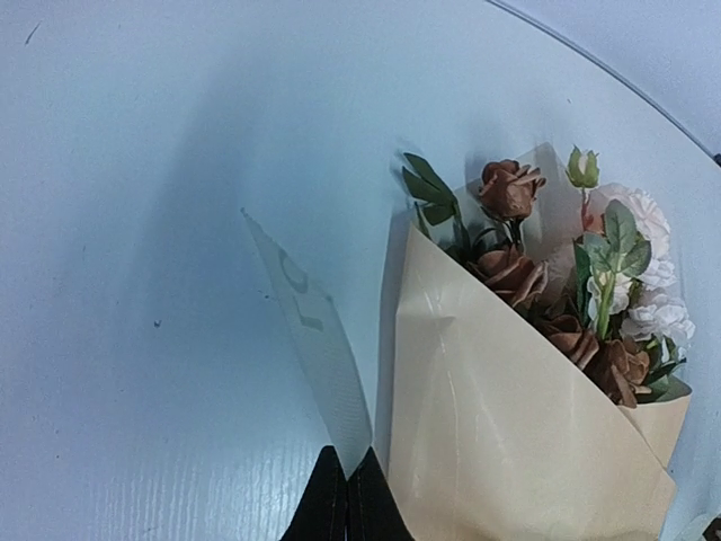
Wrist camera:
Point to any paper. 507,428
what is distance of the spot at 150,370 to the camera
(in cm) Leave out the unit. 17.9
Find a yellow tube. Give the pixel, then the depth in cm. Not found
